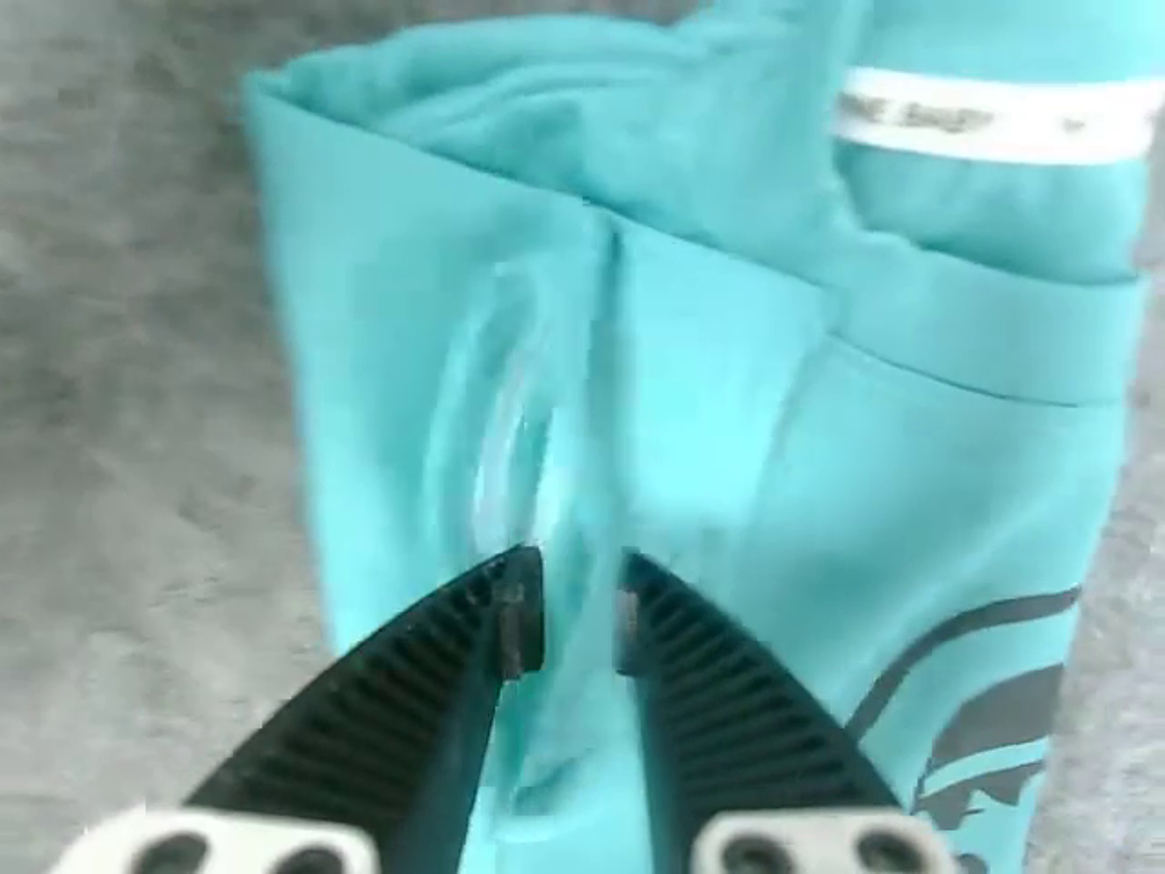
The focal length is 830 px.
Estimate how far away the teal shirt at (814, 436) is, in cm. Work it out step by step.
Physical size ≈ 14.2 cm
Edges: (303, 436), (1124, 436)
Size in pixels = 1124 - 303 = 821 px
Depth = focal length · physical size / size in pixels = 830 · 14.2 / 821 = 14.4 cm
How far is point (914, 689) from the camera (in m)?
0.156
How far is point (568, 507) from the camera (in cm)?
14.5
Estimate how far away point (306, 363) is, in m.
0.143
